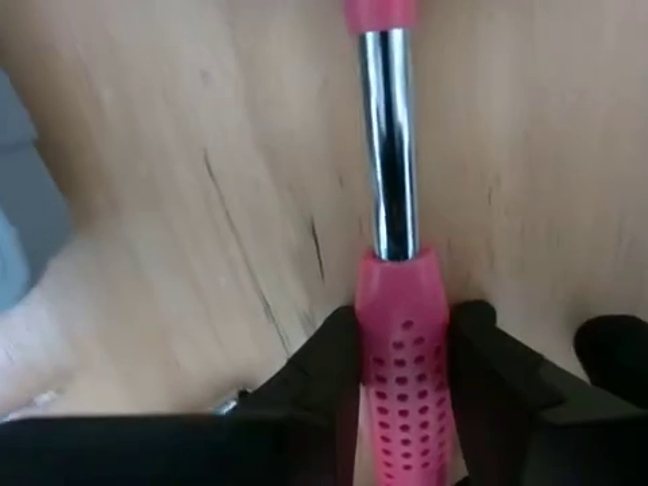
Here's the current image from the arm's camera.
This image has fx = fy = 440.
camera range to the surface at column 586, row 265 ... 9 centimeters
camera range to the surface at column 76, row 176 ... 10 centimeters
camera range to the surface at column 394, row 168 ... 8 centimeters
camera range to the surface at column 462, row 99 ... 8 centimeters
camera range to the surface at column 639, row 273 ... 9 centimeters
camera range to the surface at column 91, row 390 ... 12 centimeters
